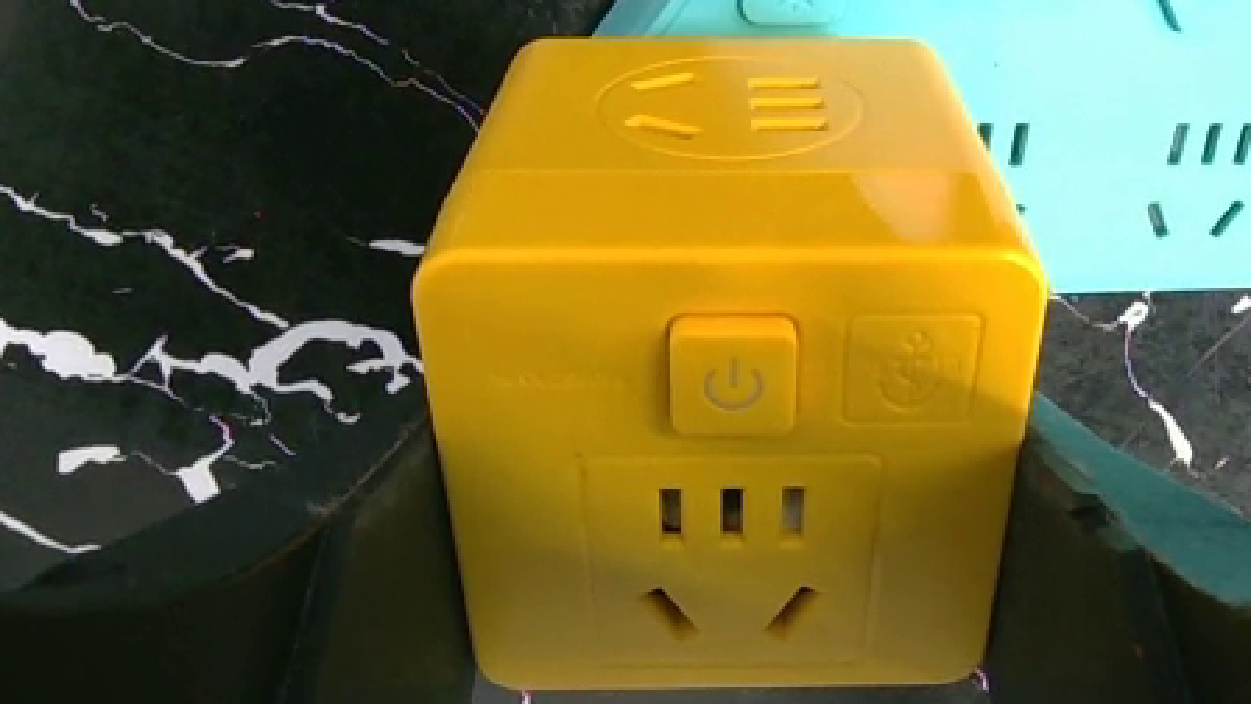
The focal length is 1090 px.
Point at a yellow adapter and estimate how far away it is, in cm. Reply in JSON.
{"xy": [733, 286], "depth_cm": 9.8}
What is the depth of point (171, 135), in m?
0.189
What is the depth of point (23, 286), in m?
0.190
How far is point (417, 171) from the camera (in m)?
0.197
